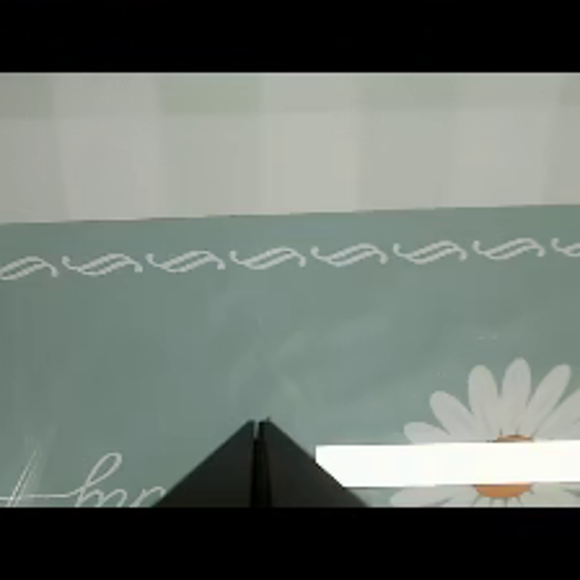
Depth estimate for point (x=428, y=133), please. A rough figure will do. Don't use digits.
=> twenty-six centimetres
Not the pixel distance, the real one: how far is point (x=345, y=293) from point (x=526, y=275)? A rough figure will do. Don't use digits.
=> nine centimetres
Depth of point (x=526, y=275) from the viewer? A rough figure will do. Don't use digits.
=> twenty-nine centimetres
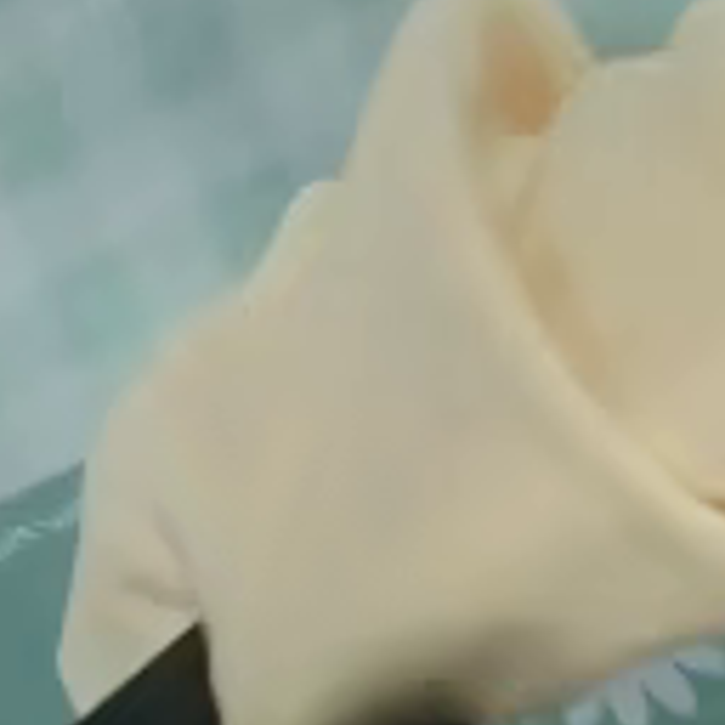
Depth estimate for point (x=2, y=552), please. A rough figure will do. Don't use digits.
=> fifty-nine centimetres
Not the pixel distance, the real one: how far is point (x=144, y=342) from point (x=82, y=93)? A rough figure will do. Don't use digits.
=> eleven centimetres
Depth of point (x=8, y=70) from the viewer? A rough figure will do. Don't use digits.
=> fifty-six centimetres
